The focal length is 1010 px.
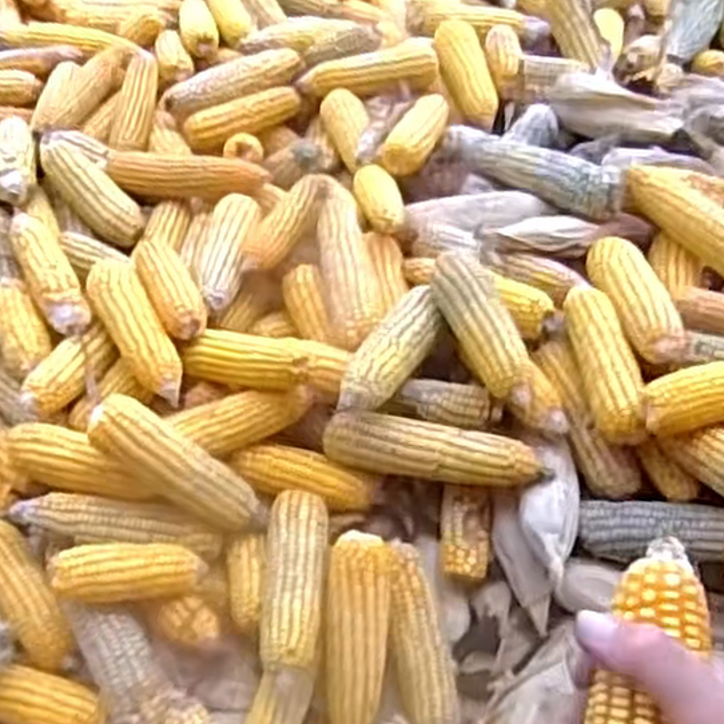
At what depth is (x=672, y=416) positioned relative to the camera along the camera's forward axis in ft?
2.757

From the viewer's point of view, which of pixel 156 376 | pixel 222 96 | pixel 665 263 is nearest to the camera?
pixel 156 376

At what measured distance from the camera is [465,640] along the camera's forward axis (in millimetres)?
912

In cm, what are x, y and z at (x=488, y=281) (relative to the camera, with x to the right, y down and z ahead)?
(11.8, -7.6, 94.5)

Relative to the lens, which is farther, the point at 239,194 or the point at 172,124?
the point at 172,124

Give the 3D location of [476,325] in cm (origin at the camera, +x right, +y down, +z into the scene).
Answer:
(10.3, -3.3, 91.1)

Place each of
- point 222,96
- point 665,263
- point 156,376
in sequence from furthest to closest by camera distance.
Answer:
1. point 222,96
2. point 665,263
3. point 156,376

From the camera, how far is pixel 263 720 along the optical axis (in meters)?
0.838

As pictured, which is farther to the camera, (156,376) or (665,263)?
(665,263)

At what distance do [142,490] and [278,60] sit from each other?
65.2cm

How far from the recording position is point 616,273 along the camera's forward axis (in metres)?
0.959

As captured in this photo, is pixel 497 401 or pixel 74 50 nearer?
pixel 497 401

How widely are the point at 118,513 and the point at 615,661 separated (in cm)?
60.8

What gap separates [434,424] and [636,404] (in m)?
0.176

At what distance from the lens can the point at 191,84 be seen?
4.126 ft

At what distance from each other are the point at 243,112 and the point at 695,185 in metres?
0.551

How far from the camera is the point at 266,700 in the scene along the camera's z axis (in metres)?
0.842

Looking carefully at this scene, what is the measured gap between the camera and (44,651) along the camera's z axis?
88.1cm

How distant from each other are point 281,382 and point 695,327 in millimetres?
389

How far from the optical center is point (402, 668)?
87.2cm

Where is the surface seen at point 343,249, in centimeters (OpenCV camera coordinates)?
(-1.8, -11.3, 100.4)

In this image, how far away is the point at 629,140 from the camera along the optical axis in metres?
1.221

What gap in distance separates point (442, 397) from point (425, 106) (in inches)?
17.32
